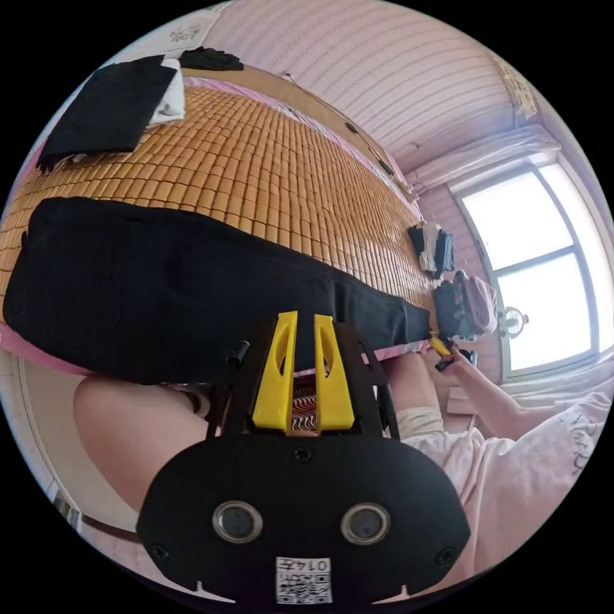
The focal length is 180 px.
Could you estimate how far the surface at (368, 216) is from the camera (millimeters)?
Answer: Around 606 mm.
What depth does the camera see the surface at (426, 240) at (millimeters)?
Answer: 812 mm or so.
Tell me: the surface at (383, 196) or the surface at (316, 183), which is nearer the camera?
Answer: The surface at (316, 183) is nearer.
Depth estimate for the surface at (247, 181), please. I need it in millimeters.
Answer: The surface at (247, 181) sits about 306 mm away.
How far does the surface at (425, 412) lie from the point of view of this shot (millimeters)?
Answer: About 357 mm from the camera.
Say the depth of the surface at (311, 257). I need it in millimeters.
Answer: Estimated at 370 mm.
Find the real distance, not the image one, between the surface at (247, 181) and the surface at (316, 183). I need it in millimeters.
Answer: Around 240 mm, point to point.
